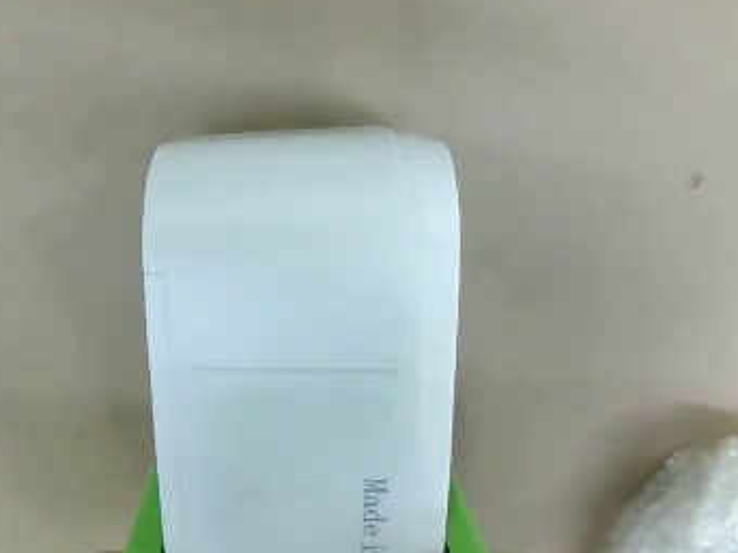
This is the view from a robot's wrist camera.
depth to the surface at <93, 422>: 7.5 inches.
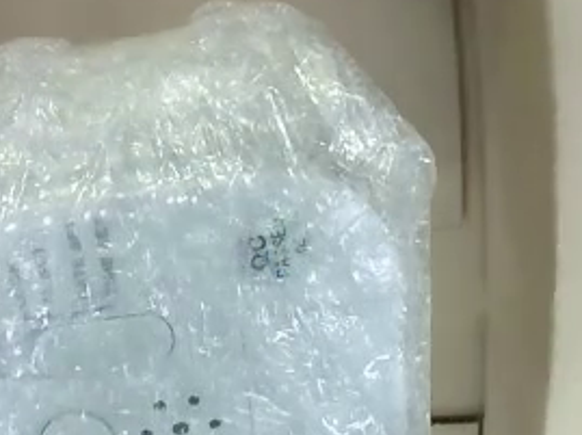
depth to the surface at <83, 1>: 10.6 inches.
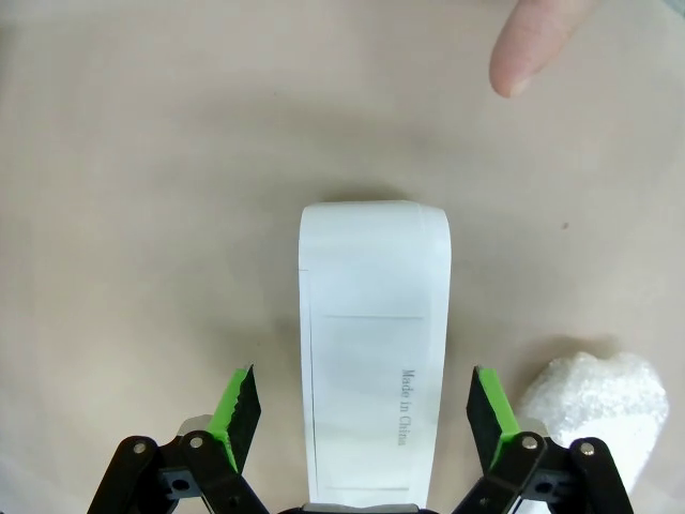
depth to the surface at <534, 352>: 7.2 inches.
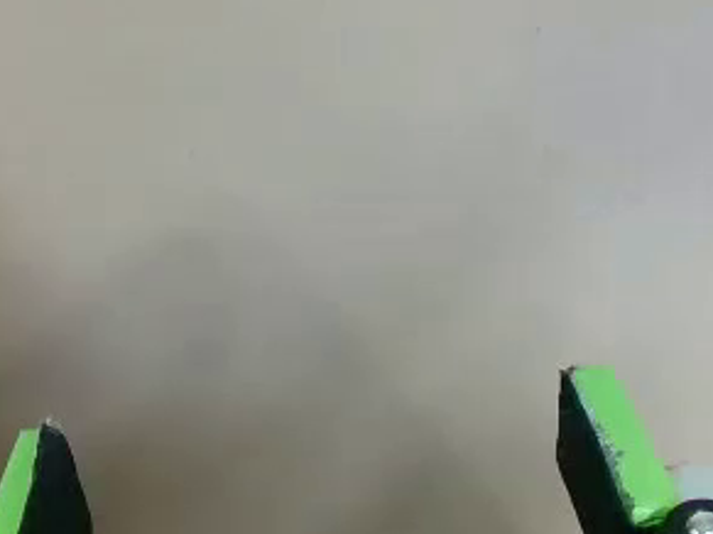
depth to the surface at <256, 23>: 10.0 inches.
